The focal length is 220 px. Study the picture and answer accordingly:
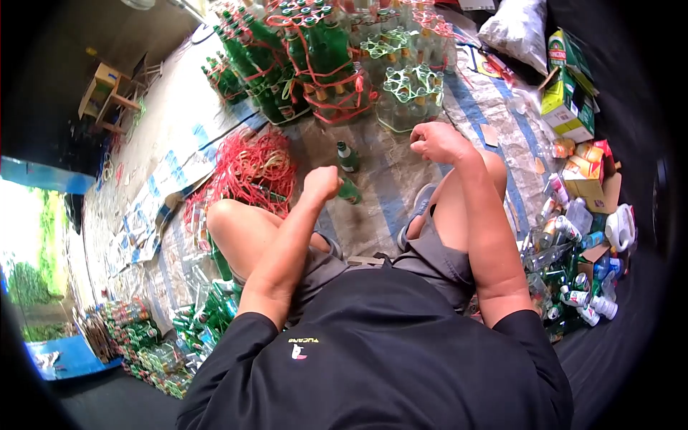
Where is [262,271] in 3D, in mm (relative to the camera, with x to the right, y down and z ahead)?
(-133, 120, 379)

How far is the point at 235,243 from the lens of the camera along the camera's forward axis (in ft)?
1.392

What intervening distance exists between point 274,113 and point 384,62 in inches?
20.52

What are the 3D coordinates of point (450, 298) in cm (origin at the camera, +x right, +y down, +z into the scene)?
(23.8, 18.9, 38.1)

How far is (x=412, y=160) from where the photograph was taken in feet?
2.761

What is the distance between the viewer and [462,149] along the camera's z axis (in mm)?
310

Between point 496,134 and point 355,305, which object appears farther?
point 496,134

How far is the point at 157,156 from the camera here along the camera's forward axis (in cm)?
121.2

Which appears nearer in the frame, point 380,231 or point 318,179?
point 318,179

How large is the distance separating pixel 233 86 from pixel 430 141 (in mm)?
1037

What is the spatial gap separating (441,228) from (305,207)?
284 millimetres

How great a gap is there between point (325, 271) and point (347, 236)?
15.32 inches

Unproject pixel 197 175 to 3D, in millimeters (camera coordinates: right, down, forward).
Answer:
(-765, -172, 1056)

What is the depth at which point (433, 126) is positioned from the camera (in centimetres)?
35.8

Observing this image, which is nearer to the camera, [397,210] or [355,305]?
[355,305]

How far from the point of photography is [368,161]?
0.883 m

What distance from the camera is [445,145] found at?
0.331 metres

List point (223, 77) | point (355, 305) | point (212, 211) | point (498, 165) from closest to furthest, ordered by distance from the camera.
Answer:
point (355, 305)
point (498, 165)
point (212, 211)
point (223, 77)

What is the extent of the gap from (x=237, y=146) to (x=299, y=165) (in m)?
0.318

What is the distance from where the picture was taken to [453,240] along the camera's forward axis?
37.6cm

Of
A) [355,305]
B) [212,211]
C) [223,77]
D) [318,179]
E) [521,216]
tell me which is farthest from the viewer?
[223,77]

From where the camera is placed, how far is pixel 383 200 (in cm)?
87.2

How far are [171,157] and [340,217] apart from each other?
118.3 centimetres
